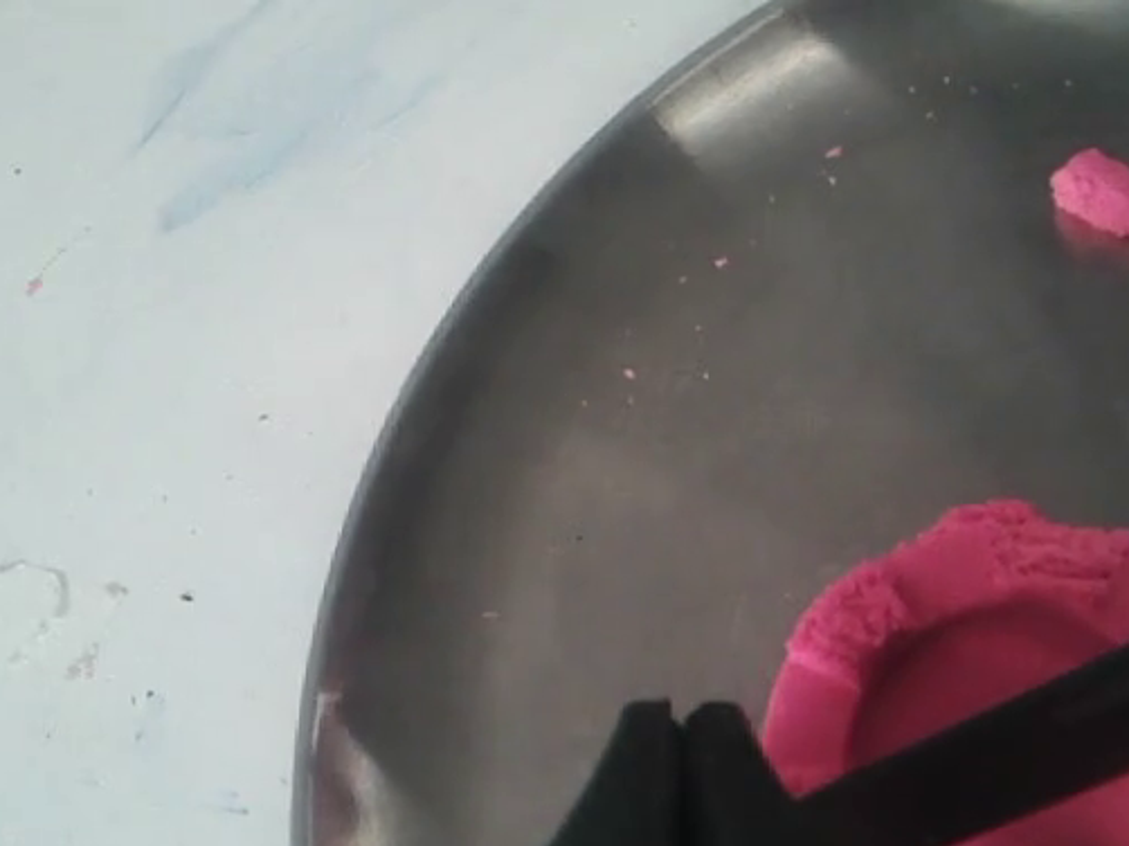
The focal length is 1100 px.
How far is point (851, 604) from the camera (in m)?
0.140
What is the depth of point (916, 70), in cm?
19.0
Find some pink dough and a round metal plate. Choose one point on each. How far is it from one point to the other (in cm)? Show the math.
Pink dough: pixel (1100, 190), depth ≈ 17.2 cm
Round metal plate: pixel (795, 320), depth ≈ 18.8 cm
Difference across the image ≈ 4.9 cm
Depth difference = 18.8 - 17.2 = 1.6 cm
Straight-line distance = sqrt(difference across the image^2 + depth difference^2) = sqrt(4.9^2 + 1.6^2) = 5.2 cm
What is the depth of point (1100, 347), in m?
0.168
